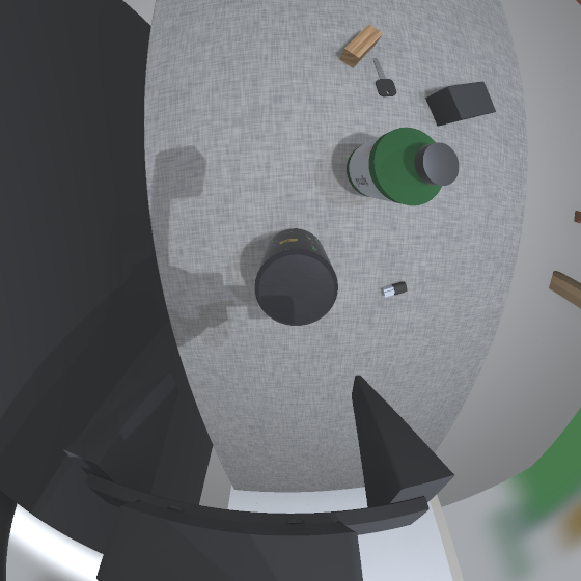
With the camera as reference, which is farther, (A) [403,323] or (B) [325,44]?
(A) [403,323]

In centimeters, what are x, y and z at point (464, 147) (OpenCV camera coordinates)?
(23.7, -19.5, 25.7)

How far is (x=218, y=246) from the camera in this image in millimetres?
318

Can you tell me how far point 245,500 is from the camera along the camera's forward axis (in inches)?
22.44

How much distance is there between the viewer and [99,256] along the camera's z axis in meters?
0.317

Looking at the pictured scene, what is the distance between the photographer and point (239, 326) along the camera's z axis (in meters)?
0.364

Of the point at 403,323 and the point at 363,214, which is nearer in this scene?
the point at 363,214

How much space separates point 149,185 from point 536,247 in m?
1.756

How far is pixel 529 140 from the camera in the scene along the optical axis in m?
0.756

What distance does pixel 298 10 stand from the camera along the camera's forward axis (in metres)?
0.188

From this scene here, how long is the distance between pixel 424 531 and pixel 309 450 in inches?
18.11

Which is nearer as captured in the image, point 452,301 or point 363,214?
point 363,214

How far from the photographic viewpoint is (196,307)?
0.353 metres

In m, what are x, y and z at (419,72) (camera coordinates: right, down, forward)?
(0.168, -0.284, 0.219)

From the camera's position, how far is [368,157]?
0.192 meters

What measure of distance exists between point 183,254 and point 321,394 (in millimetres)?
317

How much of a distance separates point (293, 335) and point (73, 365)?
32.2 centimetres

